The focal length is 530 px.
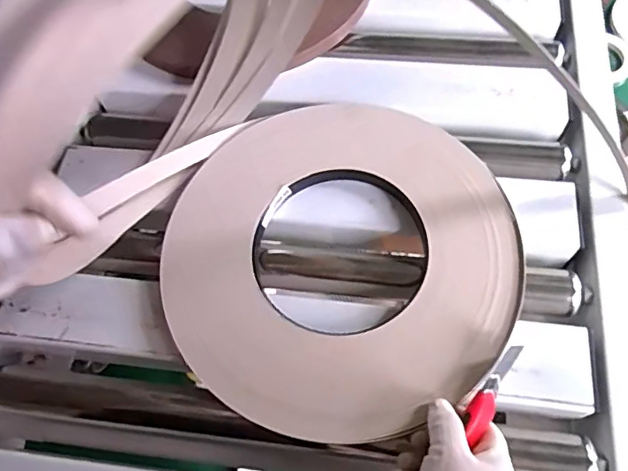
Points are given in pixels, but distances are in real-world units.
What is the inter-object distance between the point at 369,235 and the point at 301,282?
0.091 metres

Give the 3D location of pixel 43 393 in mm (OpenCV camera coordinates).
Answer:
(-273, 160, 550)

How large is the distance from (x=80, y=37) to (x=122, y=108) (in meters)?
0.475

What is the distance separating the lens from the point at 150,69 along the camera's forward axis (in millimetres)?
671

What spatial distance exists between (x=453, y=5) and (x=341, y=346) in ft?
1.621

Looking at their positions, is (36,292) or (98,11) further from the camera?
(36,292)

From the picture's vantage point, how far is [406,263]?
574 millimetres

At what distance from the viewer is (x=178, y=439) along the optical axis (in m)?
0.529

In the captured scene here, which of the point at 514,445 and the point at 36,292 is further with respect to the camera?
the point at 36,292

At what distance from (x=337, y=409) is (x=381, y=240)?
0.193 meters

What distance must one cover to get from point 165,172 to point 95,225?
0.295 m

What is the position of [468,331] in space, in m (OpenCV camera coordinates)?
(0.145, 0.090, 0.494)

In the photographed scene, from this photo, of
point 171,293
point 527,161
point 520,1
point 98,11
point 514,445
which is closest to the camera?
point 98,11

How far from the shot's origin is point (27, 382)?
21.92 inches

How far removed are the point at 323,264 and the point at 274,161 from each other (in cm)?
12.7

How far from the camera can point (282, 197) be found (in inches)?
23.16

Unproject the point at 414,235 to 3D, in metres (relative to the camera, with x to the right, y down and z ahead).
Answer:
(0.110, 0.000, 0.575)

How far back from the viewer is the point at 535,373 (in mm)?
492

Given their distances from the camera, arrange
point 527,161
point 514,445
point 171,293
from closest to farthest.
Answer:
point 514,445 → point 171,293 → point 527,161

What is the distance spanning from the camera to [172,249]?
22.32 inches

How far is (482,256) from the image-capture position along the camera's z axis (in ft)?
1.701

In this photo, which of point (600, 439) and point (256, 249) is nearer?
point (600, 439)

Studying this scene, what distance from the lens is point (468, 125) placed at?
645mm
